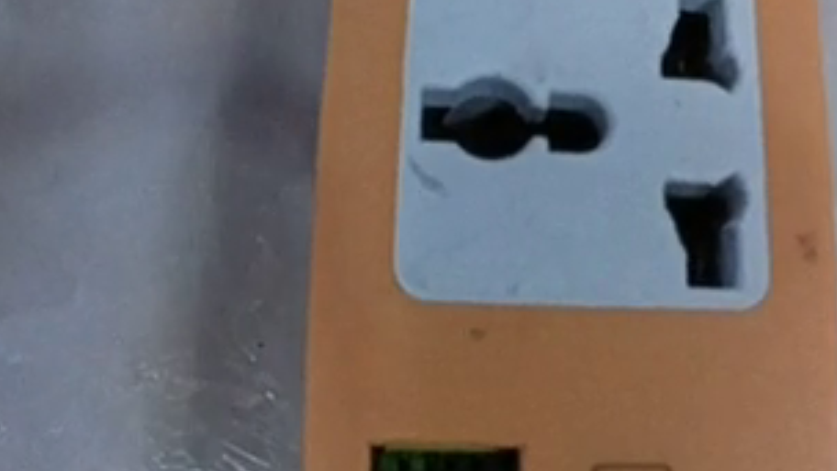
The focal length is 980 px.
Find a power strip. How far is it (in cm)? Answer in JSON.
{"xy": [574, 466], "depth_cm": 8.1}
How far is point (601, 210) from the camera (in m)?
0.086
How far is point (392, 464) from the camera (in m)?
0.080
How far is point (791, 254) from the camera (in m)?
0.088
